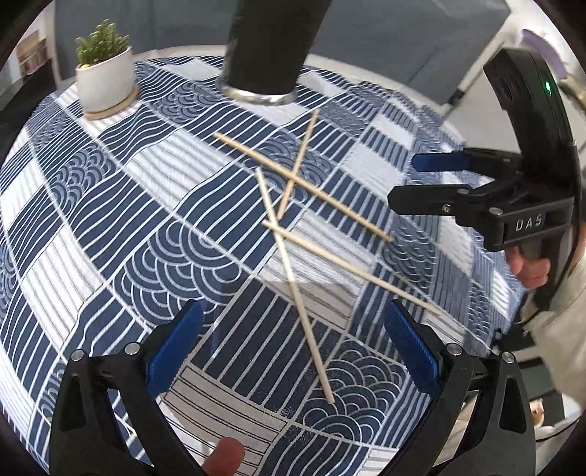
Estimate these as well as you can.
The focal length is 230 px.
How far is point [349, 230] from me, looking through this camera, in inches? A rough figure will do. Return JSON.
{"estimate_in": 8}

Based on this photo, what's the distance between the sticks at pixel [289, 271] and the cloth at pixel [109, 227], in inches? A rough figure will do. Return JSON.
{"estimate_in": 6}

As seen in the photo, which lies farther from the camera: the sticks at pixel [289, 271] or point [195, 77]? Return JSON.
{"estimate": "point [195, 77]"}

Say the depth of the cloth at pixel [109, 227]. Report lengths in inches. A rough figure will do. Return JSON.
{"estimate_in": 5}

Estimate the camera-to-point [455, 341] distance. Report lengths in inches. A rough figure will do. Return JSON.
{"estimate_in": 7}

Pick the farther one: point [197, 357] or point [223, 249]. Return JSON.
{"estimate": "point [223, 249]"}

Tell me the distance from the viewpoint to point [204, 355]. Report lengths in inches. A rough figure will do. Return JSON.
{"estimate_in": 5}

